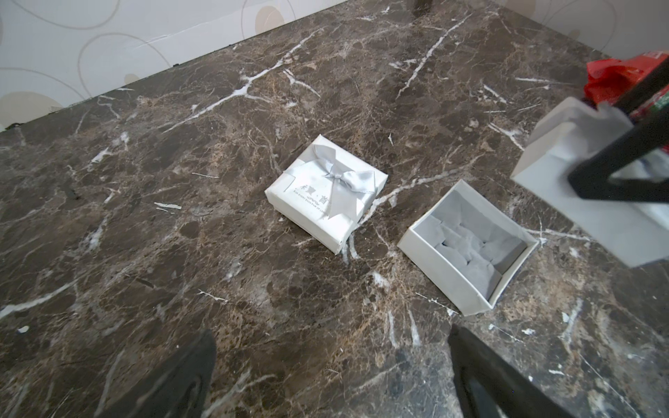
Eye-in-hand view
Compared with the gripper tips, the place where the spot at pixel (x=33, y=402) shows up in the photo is lower.
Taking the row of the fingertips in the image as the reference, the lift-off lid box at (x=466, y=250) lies above it.
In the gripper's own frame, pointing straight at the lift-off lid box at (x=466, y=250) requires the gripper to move down.
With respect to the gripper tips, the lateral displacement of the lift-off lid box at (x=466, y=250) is 10.4 centimeters right.
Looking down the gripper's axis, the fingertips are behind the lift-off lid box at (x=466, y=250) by 8.5 centimeters.
